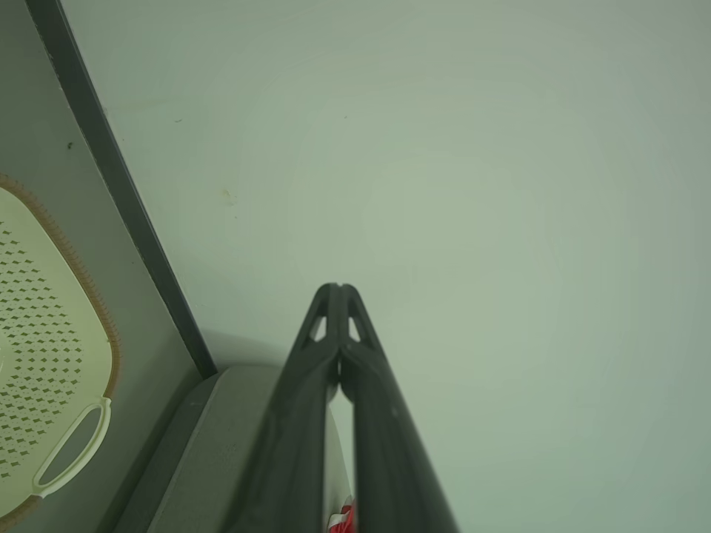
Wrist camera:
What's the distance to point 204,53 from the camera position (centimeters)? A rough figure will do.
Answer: Around 46 cm
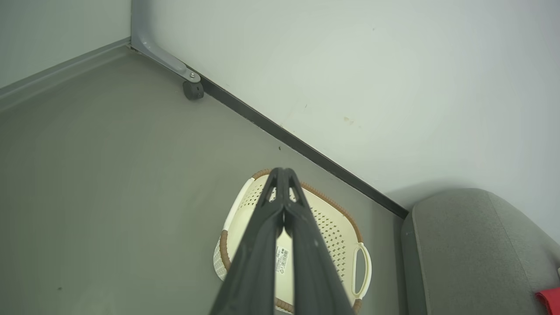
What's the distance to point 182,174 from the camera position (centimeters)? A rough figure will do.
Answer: Around 51 cm
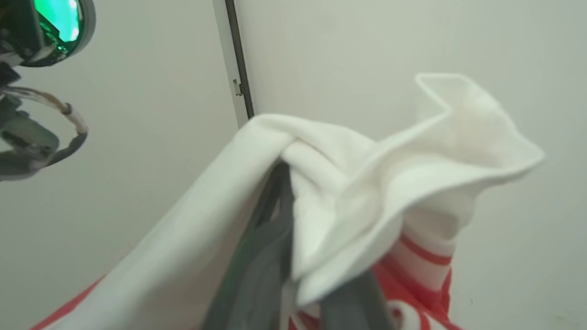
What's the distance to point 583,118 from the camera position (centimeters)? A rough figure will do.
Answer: Around 38 cm
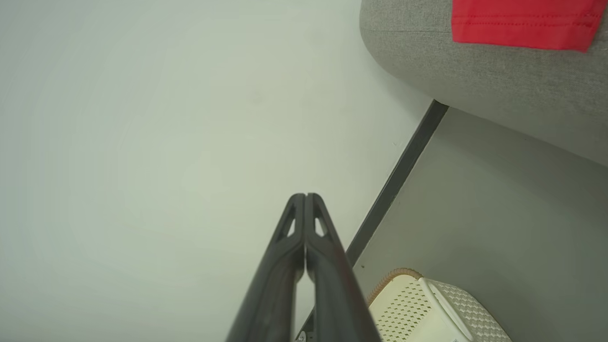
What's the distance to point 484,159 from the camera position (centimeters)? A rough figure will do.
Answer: Around 52 cm
